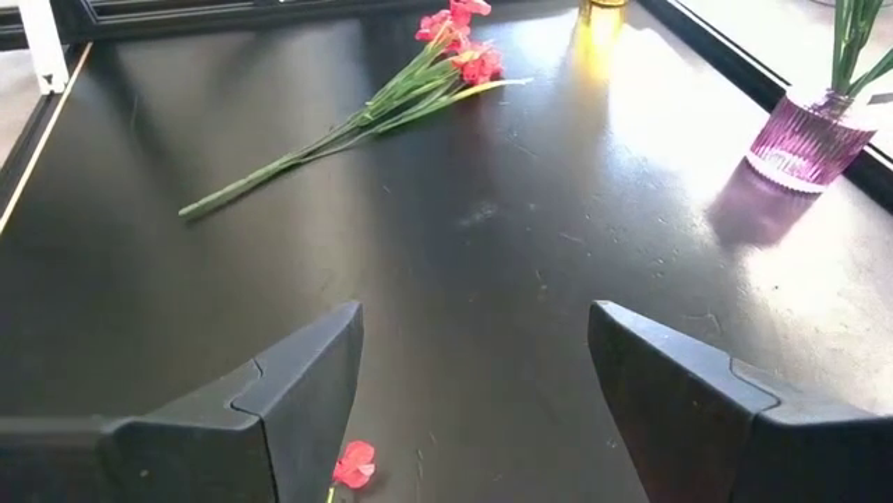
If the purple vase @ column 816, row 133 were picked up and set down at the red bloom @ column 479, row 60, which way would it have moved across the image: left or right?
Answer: Left.
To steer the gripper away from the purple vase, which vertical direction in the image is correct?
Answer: Down.
